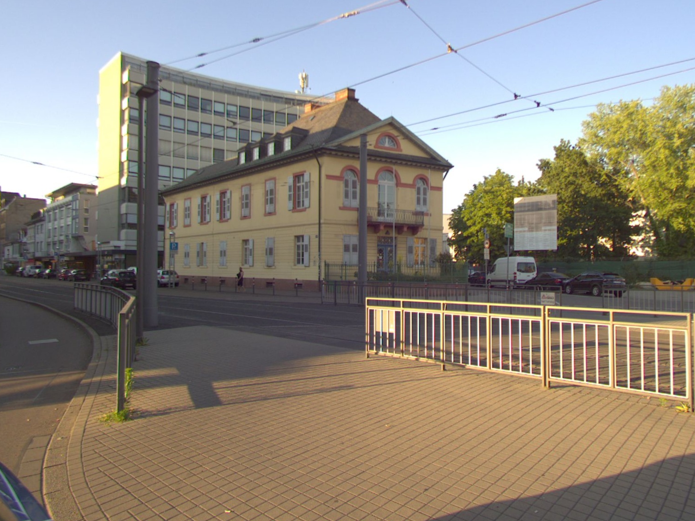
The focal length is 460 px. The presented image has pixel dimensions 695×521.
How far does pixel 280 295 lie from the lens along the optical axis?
90.7 feet

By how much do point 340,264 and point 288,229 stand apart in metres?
5.07

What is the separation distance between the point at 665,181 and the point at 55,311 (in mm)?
52080

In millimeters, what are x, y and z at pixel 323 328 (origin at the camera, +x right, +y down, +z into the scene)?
(-584, 1631, 11432)

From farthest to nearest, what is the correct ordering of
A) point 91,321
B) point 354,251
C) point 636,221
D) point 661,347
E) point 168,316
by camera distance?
1. point 636,221
2. point 354,251
3. point 168,316
4. point 91,321
5. point 661,347

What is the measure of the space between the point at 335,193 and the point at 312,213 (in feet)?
6.54

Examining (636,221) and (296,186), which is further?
(636,221)

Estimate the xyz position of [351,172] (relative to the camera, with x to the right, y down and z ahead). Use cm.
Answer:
(31, -584, 3148)

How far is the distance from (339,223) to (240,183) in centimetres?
1160

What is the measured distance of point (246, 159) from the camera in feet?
127

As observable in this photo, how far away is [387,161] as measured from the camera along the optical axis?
3093 centimetres

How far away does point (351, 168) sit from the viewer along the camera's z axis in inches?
1190

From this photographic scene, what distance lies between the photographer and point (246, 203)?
3625cm

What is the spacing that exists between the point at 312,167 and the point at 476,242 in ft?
170

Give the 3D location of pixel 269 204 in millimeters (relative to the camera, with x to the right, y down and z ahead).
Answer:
(-5709, -3979, 33942)

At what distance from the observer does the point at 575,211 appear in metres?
57.5

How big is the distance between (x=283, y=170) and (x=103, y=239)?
4189cm

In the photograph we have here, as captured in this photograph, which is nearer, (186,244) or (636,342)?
(636,342)

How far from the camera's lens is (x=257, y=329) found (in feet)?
37.1

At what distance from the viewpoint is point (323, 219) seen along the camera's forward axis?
96.6ft

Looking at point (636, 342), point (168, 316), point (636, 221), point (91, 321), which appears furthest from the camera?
point (636, 221)

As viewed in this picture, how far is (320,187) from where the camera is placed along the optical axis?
29.6 meters

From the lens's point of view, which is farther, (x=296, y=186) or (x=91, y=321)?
(x=296, y=186)
